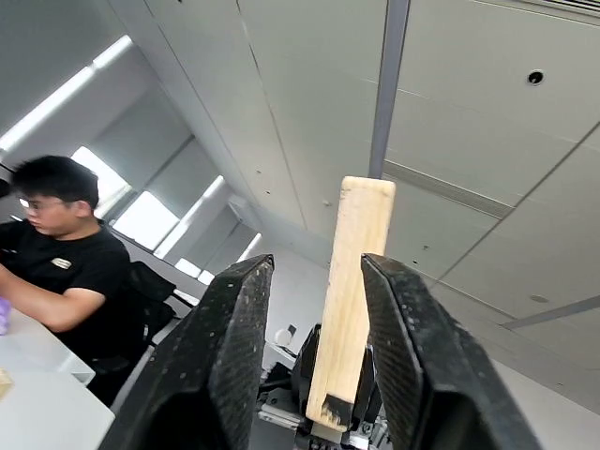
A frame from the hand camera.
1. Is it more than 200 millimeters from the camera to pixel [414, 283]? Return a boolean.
False
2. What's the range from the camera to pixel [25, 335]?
70.3 centimeters
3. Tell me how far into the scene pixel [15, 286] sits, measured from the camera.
80.4 centimeters
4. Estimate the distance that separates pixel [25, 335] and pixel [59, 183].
48.0 centimeters
